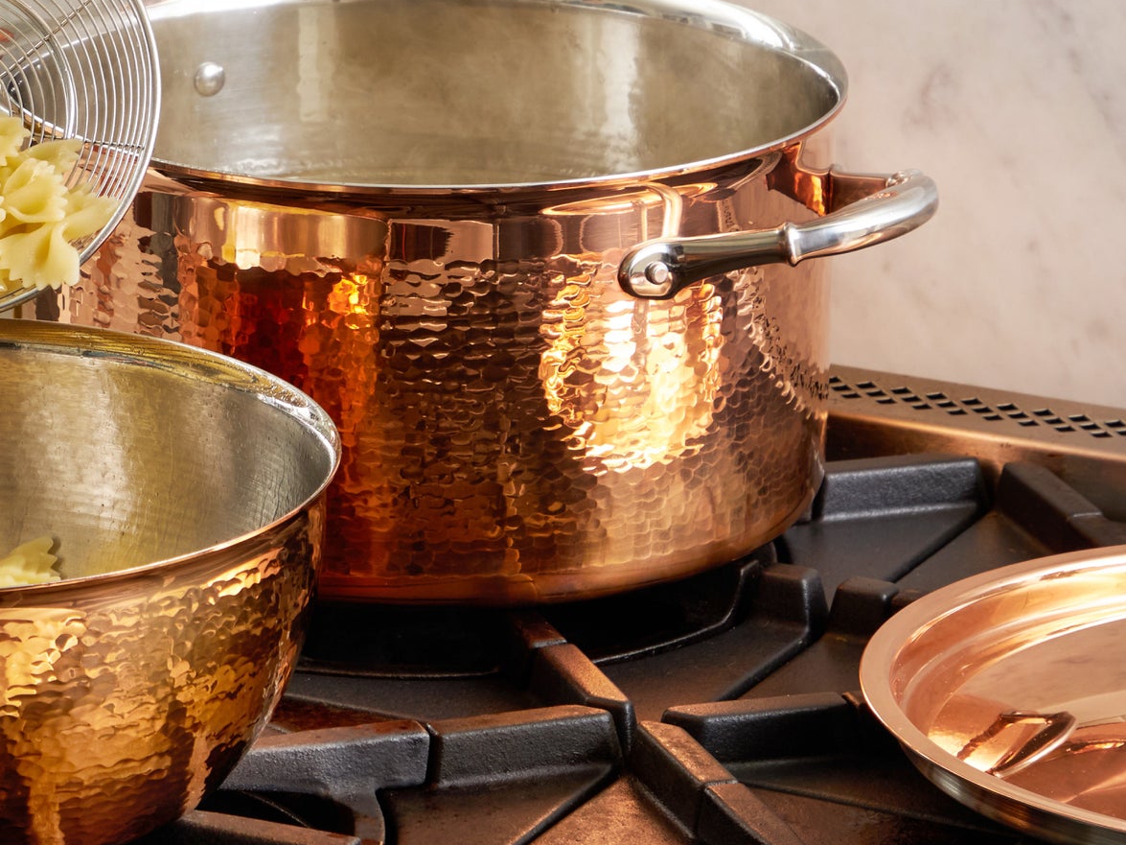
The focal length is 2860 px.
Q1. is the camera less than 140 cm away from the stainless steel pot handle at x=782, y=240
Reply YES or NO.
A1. YES

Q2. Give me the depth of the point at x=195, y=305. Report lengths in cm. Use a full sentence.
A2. The estimated depth of the point at x=195, y=305 from the camera is 94.7 cm.

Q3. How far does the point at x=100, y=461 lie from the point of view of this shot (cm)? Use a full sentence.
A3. From the lens, the point at x=100, y=461 is about 95.7 cm away.

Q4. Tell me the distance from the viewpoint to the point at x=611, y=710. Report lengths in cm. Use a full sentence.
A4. The point at x=611, y=710 has a depth from the camera of 93.1 cm.

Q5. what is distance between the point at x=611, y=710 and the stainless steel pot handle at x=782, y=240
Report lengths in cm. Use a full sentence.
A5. The Euclidean distance from the point at x=611, y=710 to the stainless steel pot handle at x=782, y=240 measures 16.4 cm.

